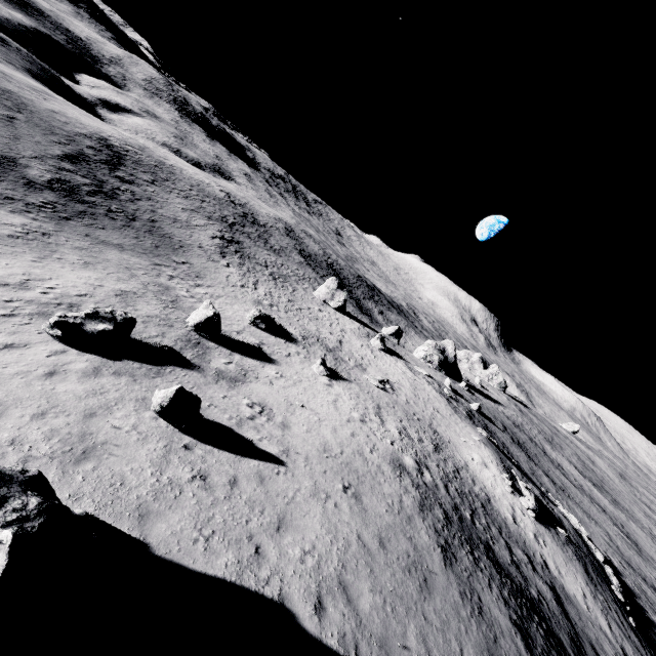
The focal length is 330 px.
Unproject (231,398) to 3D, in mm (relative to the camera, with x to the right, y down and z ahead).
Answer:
(-4713, 3417, 15961)

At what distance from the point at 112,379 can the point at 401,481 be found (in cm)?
1426

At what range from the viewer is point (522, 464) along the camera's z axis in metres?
43.0

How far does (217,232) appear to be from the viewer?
2082 inches

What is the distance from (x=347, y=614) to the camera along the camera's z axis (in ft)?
28.2

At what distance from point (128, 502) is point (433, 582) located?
10531 millimetres

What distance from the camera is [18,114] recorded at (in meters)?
37.0

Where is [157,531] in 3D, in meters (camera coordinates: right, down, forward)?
(-4.08, 4.86, 7.84)

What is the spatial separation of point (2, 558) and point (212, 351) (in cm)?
1663

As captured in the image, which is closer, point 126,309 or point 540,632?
point 540,632

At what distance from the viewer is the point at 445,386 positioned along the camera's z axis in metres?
50.5

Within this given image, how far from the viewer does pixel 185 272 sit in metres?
35.6

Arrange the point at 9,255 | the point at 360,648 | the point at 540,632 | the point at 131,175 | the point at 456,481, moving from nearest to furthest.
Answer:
the point at 360,648, the point at 540,632, the point at 9,255, the point at 456,481, the point at 131,175

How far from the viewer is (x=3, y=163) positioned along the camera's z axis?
2778 centimetres

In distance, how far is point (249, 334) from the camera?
2764cm

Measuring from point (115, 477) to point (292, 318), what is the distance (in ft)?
107

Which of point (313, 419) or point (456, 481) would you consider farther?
point (456, 481)

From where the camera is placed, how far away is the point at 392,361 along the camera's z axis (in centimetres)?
4675

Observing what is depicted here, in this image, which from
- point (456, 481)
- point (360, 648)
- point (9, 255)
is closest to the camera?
point (360, 648)

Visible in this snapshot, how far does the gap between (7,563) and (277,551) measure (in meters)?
6.32

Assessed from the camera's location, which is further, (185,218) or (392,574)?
(185,218)

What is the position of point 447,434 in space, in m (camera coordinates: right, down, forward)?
(11.00, 9.77, 30.20)

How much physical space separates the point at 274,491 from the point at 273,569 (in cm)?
273
